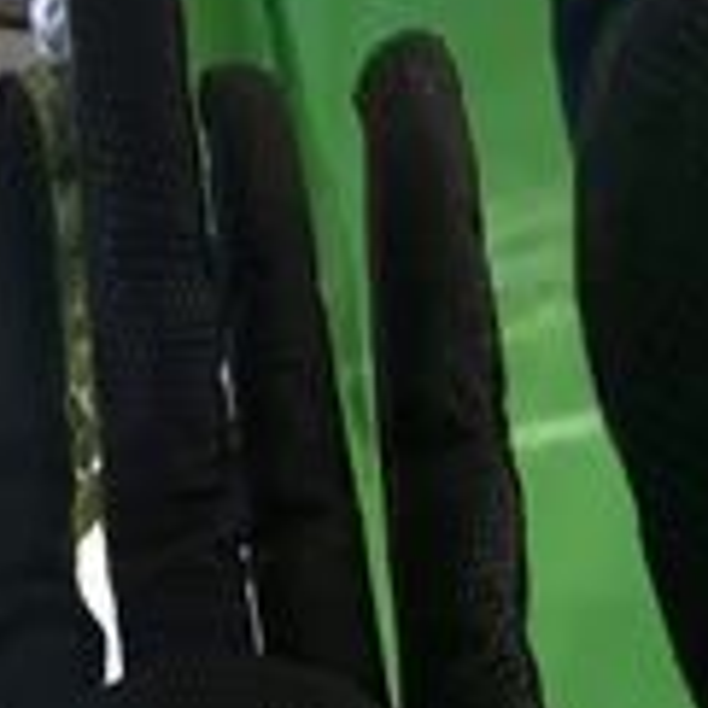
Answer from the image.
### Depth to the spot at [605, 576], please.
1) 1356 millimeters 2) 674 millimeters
1

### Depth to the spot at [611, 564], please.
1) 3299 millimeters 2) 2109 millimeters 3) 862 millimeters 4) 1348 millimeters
4

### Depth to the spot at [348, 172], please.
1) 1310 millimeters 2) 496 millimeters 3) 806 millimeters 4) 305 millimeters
1

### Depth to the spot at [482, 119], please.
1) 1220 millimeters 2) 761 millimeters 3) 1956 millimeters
1

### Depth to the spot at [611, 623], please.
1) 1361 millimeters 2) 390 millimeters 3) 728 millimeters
1

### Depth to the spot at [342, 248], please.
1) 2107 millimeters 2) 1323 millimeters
2

